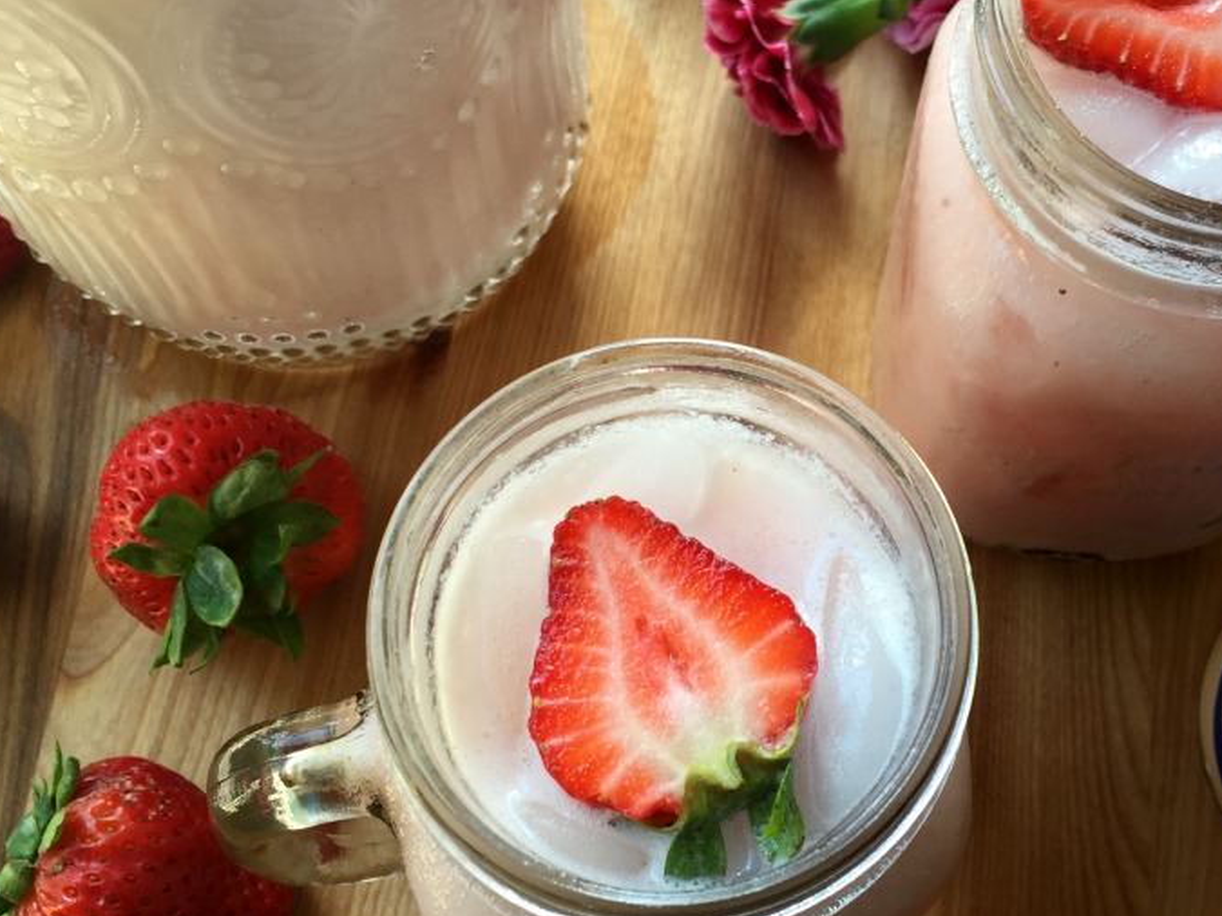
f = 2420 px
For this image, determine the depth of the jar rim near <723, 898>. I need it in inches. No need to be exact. approximately 11 inches
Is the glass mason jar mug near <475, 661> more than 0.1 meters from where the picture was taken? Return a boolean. true
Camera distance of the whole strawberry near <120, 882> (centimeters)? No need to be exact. approximately 34 centimeters
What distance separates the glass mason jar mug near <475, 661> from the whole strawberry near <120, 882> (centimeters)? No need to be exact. approximately 7 centimeters
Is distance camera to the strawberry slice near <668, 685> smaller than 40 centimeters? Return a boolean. true
